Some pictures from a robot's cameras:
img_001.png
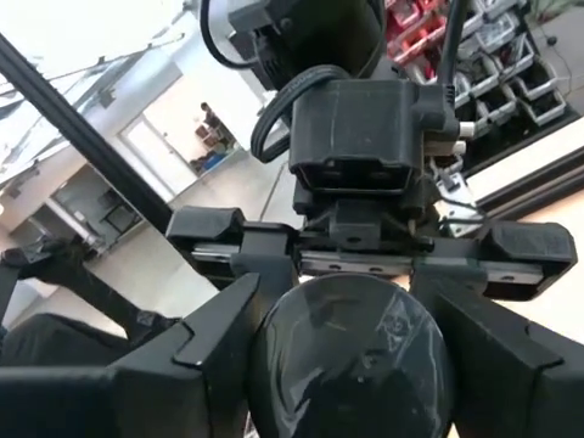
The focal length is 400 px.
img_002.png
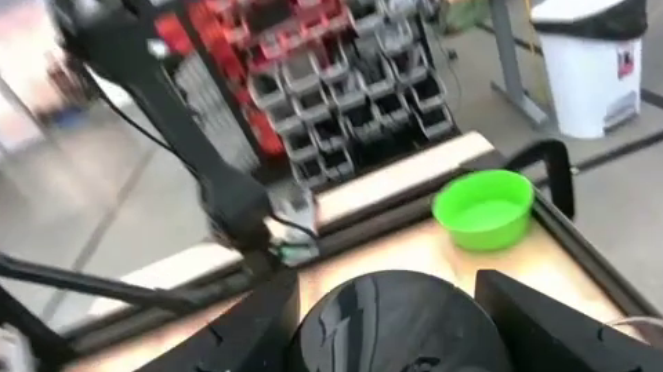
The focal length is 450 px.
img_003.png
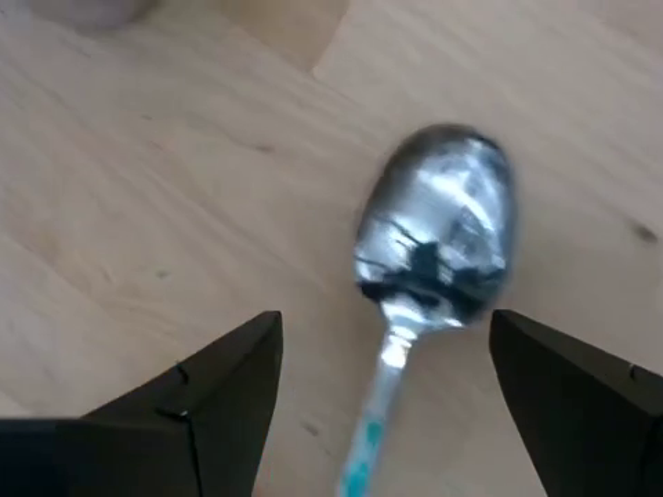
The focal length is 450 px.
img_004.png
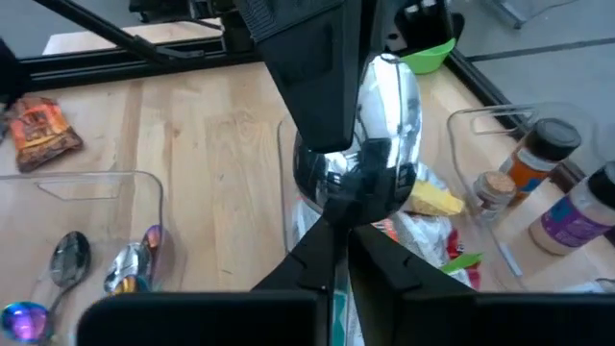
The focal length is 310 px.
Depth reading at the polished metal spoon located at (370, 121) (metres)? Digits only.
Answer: 0.09
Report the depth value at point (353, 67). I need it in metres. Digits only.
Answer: 0.08
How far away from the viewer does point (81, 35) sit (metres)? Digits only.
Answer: 0.61
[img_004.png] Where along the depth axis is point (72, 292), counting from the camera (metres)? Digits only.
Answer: 0.31
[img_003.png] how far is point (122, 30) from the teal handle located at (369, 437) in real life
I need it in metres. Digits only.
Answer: 0.13
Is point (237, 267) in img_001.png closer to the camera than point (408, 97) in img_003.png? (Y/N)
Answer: N
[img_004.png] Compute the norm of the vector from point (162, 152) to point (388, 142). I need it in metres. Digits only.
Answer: 0.41
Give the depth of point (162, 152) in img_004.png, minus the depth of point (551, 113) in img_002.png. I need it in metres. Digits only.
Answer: -1.82
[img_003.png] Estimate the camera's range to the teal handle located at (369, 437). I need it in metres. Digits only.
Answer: 0.12
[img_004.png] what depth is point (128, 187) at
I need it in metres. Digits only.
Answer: 0.40
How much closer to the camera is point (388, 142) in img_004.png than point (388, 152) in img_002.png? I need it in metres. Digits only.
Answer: 2.28
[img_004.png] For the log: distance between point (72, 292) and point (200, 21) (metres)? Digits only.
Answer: 0.54
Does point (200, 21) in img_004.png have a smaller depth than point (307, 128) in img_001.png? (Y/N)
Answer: N
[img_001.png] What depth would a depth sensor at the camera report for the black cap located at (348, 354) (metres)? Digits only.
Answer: 0.08
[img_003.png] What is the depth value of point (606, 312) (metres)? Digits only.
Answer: 0.11
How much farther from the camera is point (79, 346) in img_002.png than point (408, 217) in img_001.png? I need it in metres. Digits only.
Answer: 0.52
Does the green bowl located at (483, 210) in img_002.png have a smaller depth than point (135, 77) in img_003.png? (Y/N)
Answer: N
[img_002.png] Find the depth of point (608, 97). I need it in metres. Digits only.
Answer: 1.91
